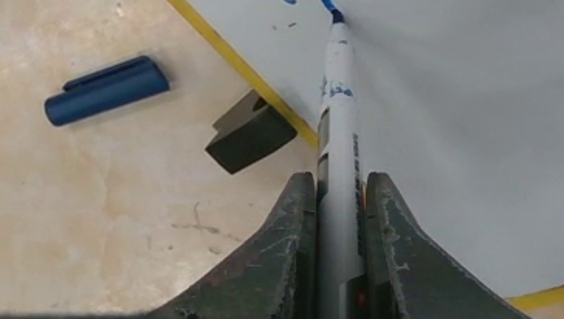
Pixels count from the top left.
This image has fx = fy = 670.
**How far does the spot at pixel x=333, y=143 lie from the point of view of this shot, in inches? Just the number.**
5.8

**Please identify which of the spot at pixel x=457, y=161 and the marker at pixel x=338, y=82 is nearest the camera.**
marker at pixel x=338, y=82

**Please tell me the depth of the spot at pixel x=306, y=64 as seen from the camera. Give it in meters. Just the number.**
0.201

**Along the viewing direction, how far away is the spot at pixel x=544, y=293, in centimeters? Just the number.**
20.9

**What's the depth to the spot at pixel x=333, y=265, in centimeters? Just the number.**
9.7

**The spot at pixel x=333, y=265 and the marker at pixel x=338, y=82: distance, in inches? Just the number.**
2.8

